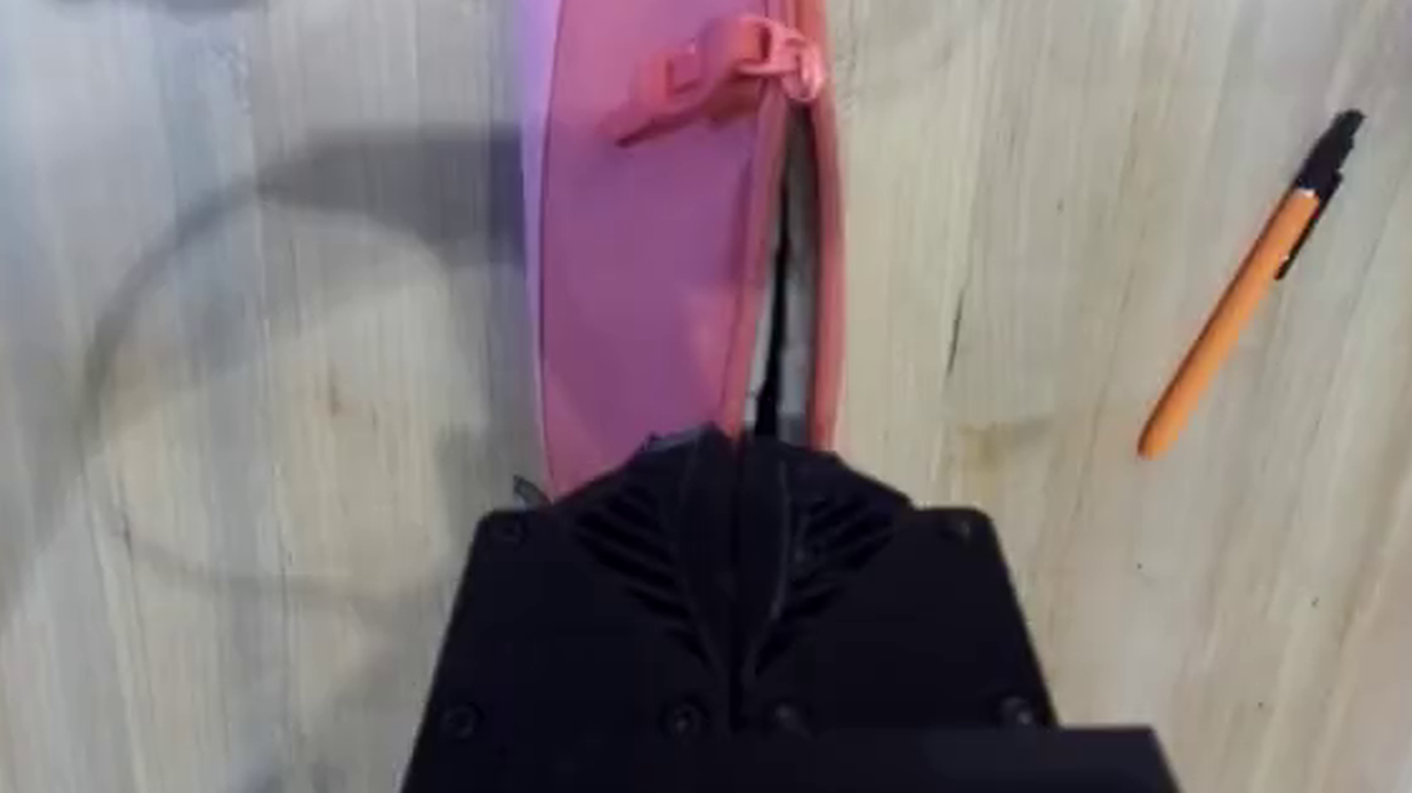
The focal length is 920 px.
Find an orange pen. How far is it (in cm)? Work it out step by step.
Location: (1242, 285)
Edges: (1148, 457), (1359, 111)
Span in pixels = √((1359 − 1148)² + (457 − 111)²) = 405 px
Physical span ≈ 14.7 cm
Depth = focal length × physical span / span in pixels = 920 × 14.7 / 405 = 33.4 cm
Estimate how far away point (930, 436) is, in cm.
34.1
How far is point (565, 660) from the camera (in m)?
0.122
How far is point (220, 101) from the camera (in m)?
0.259
